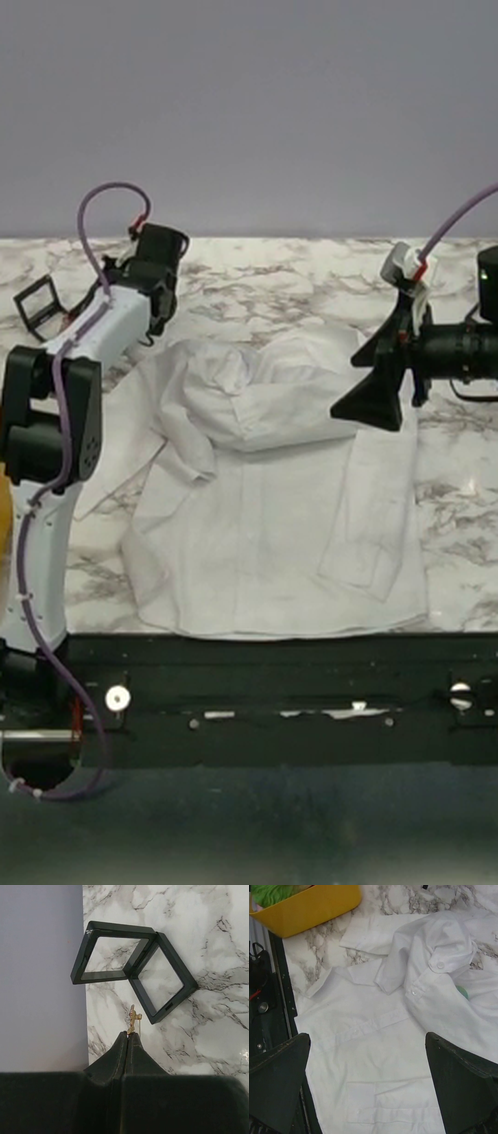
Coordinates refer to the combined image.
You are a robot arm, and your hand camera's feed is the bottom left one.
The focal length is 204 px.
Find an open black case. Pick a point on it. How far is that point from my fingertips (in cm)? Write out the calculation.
Where the fingertips would meet: pixel (129, 1037), depth ≈ 14.9 cm
Open black case: pixel (142, 957), depth ≈ 22.0 cm
Ahead = object depth - fingertip depth = 22.0 - 14.9 = 7.1 cm
Right of the fingertips ≈ 1.1 cm
Down from the fingertips ≈ -7.7 cm
Total distance = sqrt(ahead^2 + right^2 + down^2) = sqrt(7.1^2 + 1.1^2 + (-7.7)^2) = 10.5 cm
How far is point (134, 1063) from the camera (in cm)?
8.9
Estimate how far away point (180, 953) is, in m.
0.193
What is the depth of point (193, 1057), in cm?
20.0
